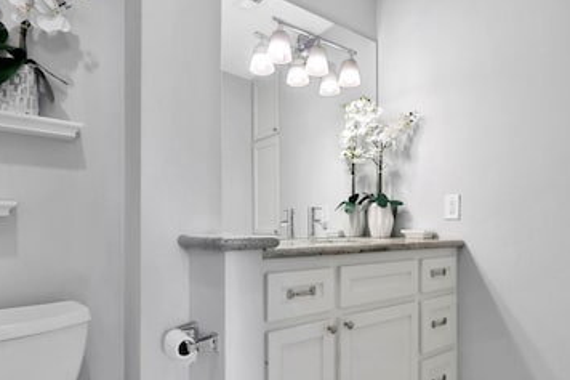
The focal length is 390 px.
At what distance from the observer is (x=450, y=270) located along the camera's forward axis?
1.88 meters

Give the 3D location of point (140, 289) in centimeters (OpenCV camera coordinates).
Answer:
(-47, 33, 130)

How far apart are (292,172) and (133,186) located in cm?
94

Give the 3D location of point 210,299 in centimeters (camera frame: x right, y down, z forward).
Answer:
(-23, 35, 122)

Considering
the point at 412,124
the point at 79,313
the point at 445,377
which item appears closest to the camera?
the point at 79,313

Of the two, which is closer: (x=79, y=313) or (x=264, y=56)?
(x=79, y=313)

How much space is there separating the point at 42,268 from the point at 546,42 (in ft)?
7.06

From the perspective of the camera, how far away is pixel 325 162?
2.30 meters

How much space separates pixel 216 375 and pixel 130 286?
48 centimetres

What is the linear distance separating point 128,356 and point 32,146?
2.58 ft

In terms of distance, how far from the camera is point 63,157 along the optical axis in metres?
1.41

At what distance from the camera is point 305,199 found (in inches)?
86.2

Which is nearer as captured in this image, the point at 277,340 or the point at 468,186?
the point at 277,340

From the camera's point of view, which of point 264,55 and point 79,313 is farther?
point 264,55

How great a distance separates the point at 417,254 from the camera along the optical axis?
173 centimetres

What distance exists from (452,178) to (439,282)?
0.55m

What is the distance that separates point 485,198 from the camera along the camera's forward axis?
6.02 feet

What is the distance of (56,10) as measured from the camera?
137cm

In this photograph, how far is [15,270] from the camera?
1313mm

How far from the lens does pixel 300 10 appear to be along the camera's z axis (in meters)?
2.14

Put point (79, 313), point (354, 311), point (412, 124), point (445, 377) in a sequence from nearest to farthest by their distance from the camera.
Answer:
point (79, 313) < point (354, 311) < point (445, 377) < point (412, 124)

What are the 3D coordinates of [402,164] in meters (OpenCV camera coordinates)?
(0.68, -0.14, 2.23)

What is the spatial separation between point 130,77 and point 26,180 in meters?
0.49
